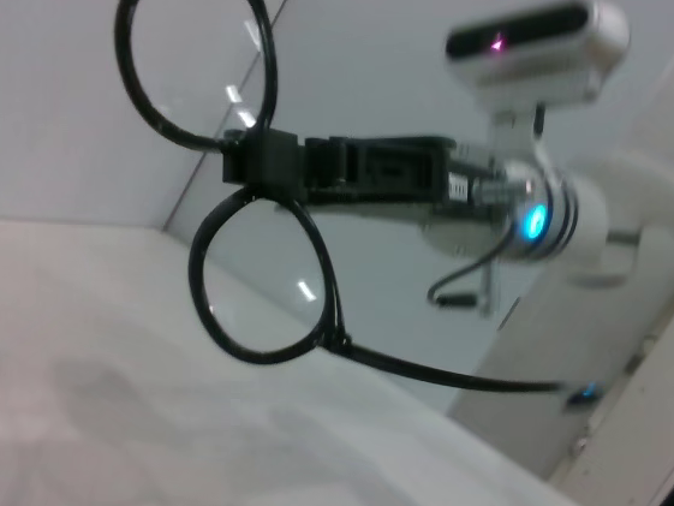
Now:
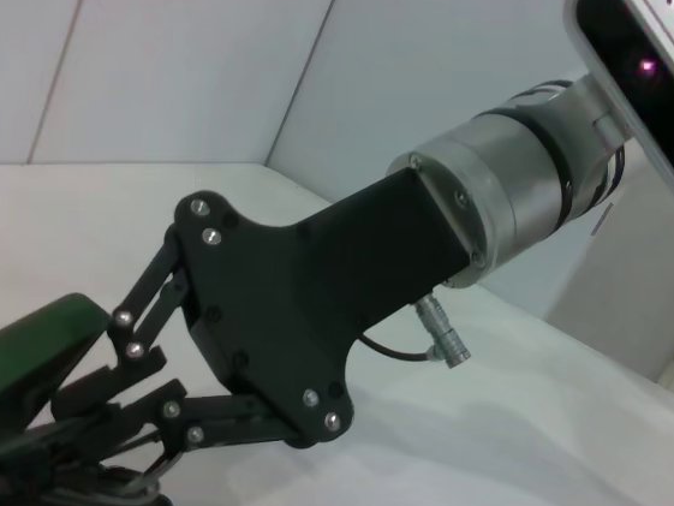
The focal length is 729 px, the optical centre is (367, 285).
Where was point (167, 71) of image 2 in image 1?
[55, 121]
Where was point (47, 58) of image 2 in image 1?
out of view
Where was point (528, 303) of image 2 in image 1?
[431, 396]
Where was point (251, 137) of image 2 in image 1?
[149, 199]
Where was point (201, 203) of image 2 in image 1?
moved
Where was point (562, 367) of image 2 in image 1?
[464, 470]
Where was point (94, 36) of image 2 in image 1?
out of view
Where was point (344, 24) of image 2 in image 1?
[259, 94]
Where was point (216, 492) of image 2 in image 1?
out of view
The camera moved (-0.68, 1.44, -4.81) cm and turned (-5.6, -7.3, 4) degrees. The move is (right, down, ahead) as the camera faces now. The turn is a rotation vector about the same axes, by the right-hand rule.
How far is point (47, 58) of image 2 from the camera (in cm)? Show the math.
In image 1: out of view, so can't triangulate
Depth ≈ 51.7 cm
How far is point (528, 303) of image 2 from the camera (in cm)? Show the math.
In image 1: (431, 396)
Lens distortion: small
With the camera's turn undone = (431, 396) rotated by (5.6, 7.3, -4) degrees = (530, 317)
Disparity in y = 317 − 303 = 14 px
Pixels from centre = 317 − 285 = 32 px
Depth = (focal length × move down − pixels from centre × move ahead) / disparity = (729 × 1.44 − 32 × (-4.81)) / 14 = (1049.76 − (-153.92)) / 14 = 1203.68 / 14 = 86.0 cm
